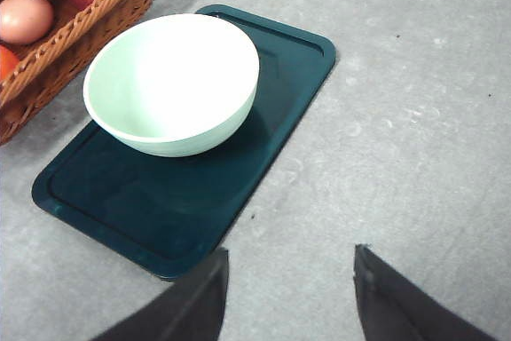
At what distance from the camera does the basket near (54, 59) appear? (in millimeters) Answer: 352mm.
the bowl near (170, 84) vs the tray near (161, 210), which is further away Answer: The bowl.
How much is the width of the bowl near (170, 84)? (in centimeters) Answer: 12.9cm.
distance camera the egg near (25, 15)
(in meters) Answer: 0.383m.
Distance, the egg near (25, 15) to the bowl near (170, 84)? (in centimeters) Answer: 16.4cm.
